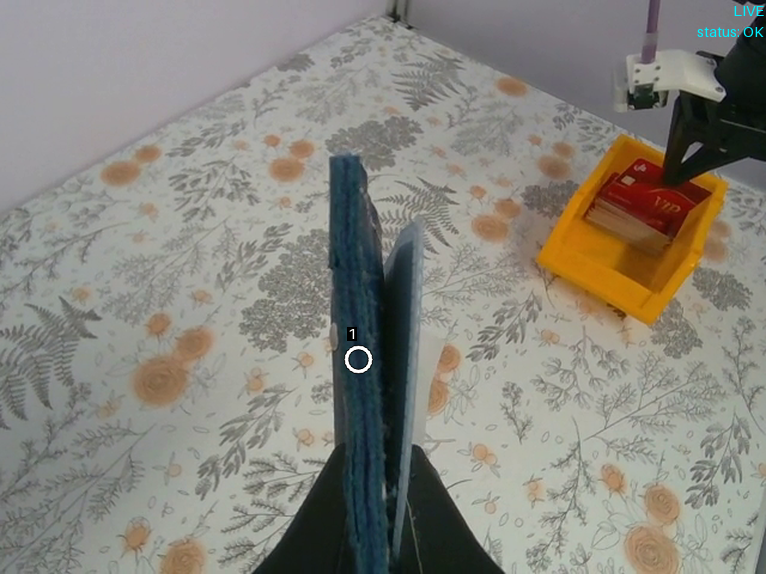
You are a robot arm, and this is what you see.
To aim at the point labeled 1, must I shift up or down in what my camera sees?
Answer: up
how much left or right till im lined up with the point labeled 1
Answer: 3 mm left
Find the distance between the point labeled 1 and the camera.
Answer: approximately 61 mm
